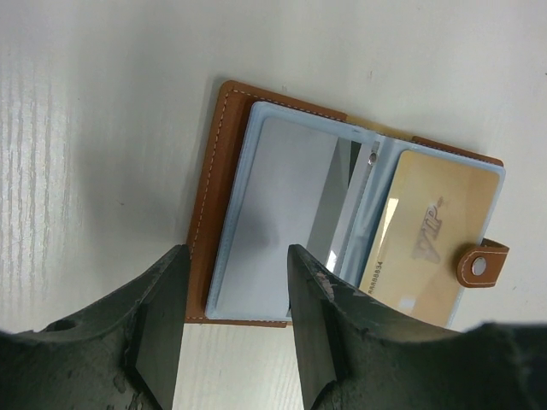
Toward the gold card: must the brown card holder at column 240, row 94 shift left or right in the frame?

right

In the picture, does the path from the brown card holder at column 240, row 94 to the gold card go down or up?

down

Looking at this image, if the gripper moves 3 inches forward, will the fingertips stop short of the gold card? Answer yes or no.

no

